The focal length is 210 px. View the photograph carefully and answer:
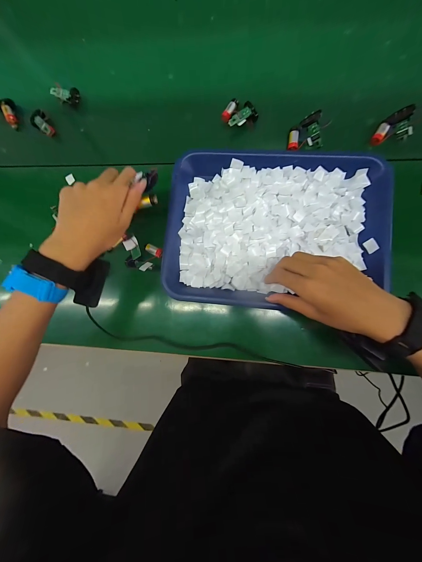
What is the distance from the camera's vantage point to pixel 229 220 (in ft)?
1.173

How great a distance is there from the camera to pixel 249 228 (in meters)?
0.357

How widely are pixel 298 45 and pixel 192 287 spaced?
51.8 cm

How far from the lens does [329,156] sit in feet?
1.112

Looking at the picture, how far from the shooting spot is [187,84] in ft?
1.534

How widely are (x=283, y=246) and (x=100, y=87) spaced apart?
481 millimetres

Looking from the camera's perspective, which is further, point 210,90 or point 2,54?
point 2,54

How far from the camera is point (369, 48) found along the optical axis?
0.383 meters

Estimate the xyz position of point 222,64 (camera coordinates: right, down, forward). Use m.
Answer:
(0.024, -0.459, 0.456)

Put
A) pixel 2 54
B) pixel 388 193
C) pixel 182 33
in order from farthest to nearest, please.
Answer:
pixel 2 54
pixel 182 33
pixel 388 193

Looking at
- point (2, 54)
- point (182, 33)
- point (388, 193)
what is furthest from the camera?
point (2, 54)

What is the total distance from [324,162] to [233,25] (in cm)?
35.9

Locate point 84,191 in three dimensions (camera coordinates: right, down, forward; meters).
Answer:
(-0.152, -0.108, 0.259)

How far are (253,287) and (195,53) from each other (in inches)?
19.73

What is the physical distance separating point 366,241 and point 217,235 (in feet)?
0.760

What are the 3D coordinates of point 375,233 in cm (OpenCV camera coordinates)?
(24.9, -7.3, 32.5)

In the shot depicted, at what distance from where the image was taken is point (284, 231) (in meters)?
0.347

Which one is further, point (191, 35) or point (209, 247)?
point (191, 35)

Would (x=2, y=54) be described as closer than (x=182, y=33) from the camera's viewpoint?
No

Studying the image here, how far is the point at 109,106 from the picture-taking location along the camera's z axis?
0.449m

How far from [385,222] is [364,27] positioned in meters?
0.383

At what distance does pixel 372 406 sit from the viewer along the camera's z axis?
513 millimetres

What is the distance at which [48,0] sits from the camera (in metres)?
0.480
